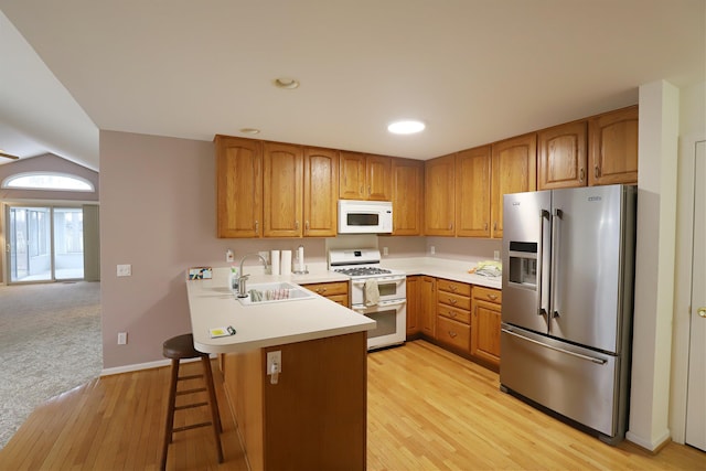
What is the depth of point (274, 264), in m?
3.795
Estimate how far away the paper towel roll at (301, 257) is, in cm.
395.3
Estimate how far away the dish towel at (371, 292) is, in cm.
376.0
